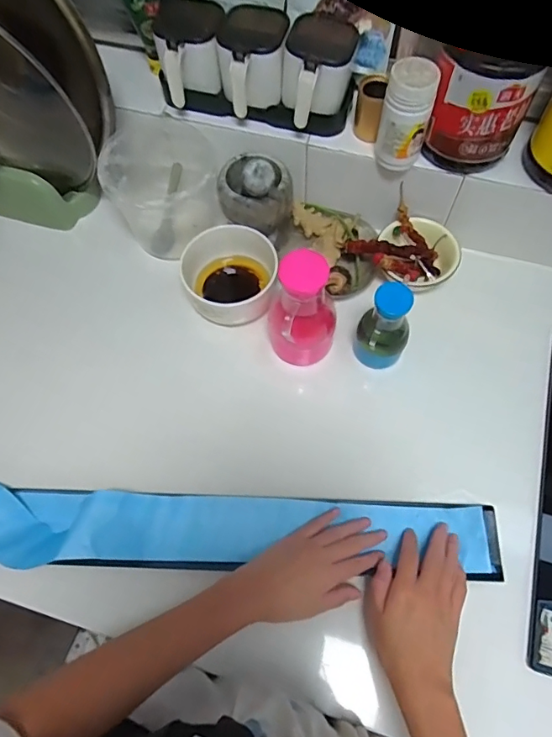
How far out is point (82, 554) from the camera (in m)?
0.455

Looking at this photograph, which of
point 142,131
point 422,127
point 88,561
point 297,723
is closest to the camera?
point 297,723

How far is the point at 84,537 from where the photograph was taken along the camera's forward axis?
0.460m

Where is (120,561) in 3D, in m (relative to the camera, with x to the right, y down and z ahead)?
(-0.159, 0.199, 0.477)

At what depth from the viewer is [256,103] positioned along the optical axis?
591 mm

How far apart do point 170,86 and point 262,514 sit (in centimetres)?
52.7

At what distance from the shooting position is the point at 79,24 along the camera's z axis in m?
0.533

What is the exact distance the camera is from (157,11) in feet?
1.946

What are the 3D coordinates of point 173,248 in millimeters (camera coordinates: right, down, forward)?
(-146, -171, 678)

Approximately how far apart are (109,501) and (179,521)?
7.8cm

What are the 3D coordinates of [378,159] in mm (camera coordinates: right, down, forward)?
(126, -257, 581)

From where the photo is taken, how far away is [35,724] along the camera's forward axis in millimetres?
309

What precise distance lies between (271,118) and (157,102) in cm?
18.5

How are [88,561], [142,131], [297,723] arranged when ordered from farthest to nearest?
[142,131] → [88,561] → [297,723]

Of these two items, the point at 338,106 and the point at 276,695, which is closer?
the point at 276,695

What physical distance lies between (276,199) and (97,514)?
426mm

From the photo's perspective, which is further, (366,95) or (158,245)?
(158,245)

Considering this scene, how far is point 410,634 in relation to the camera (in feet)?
1.337

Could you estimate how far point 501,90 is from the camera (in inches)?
18.65

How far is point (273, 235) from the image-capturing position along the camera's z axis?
2.158ft

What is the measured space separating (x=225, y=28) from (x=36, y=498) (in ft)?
1.944

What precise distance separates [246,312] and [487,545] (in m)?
0.382

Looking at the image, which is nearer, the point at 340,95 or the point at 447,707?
the point at 447,707
